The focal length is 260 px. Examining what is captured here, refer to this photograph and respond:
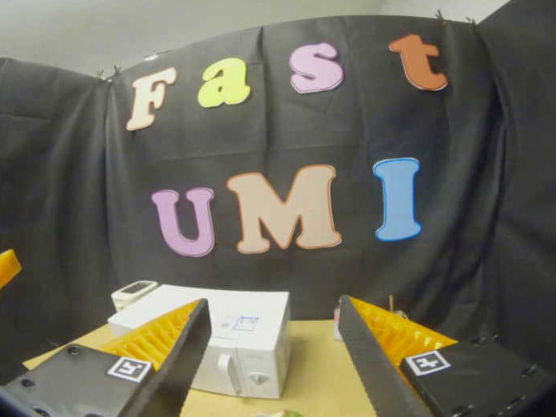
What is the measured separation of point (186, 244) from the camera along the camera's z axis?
0.93m

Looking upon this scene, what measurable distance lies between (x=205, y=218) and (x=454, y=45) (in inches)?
48.45

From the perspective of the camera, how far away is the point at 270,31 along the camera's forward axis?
0.79m

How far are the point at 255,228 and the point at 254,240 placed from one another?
0.05 m

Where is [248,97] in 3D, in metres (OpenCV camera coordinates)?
(-0.105, -0.444, 0.823)

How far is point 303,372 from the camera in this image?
58.6 centimetres

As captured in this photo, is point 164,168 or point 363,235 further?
point 164,168

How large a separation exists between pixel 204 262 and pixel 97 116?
94.8 centimetres

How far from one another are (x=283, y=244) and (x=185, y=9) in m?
2.02

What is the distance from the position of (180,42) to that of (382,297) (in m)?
1.64

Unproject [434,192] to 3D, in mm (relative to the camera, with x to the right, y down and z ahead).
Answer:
(510, -50, 729)

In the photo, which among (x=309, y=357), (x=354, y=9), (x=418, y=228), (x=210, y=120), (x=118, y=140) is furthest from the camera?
(x=354, y=9)

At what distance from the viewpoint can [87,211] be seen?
3.068ft

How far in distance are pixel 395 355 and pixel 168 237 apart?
3.261 feet

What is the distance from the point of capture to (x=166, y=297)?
64.3cm

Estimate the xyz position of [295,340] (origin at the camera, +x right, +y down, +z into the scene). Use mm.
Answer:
(62, 508, 764)

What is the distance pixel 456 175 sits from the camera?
693 mm

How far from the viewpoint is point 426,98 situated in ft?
2.27

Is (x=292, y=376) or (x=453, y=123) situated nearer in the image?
(x=292, y=376)

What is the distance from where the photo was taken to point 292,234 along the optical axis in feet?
2.76

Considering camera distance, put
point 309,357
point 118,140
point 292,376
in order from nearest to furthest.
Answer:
point 292,376, point 309,357, point 118,140

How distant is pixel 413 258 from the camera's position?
2.535 feet

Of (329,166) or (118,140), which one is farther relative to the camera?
(118,140)
